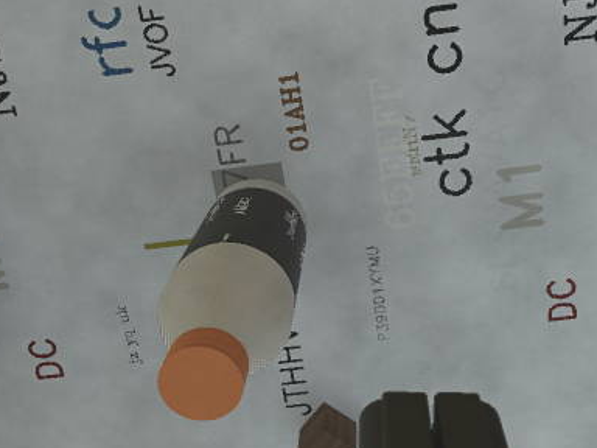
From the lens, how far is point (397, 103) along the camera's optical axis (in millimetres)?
343

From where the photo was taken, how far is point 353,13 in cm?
32.8

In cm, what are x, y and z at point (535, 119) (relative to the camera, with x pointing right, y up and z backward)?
(12.7, 5.6, -34.0)

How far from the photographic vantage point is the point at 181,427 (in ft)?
1.41

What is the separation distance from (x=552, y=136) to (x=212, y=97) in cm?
18.4

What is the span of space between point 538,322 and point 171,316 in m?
0.23

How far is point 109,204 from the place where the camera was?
37.7 cm

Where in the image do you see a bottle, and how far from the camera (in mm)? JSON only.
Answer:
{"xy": [230, 297], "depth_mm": 257}

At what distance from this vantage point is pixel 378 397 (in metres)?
0.41

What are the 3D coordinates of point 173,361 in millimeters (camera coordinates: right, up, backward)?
(-42, -47, -235)

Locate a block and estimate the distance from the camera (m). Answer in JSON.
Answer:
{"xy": [327, 441], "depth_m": 0.394}

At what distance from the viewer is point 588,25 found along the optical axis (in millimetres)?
320

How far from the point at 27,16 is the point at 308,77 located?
14.7 centimetres

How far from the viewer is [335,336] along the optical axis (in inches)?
15.65

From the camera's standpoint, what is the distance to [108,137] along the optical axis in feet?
1.19
